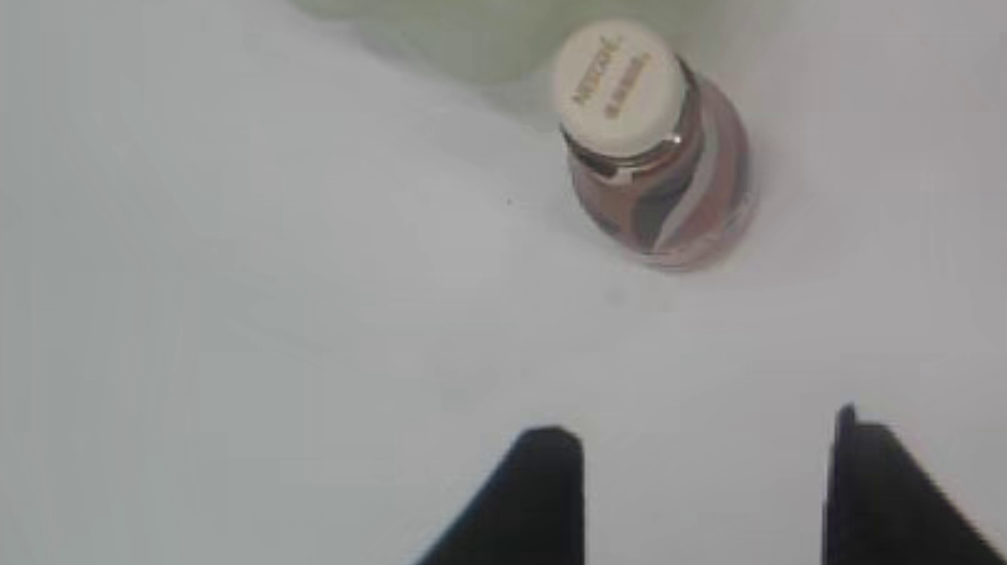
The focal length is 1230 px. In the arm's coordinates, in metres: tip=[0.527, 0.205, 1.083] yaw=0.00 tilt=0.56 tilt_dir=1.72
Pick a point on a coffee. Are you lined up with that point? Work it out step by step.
Coffee: pixel (658, 148)
Going straight down, the gripper lands at: (776, 445)
Offset right in the picture ≈ -0.025 m
Offset up in the picture ≈ 0.075 m
Picture right, in the arm's axes = (cos(yaw), sin(yaw)) = (cos(0.00), sin(0.00)) = (1.000, 0.000)
Picture up, in the arm's axes = (-sin(yaw), cos(yaw)) = (0.000, 1.000)
Move = offset right × picture right + offset up × picture up = -0.025 × (1.000, 0.000) + 0.075 × (0.000, 1.000) = (-0.025, 0.075) m
New position = tip + move = (0.527, 0.205) + (-0.025, 0.075) = (0.502, 0.280) m
Length of the move = √((-0.025)² + 0.075²) = 0.079 m
Lined up (within 0.02 m)? 0.079 ≥ 0.02, so no
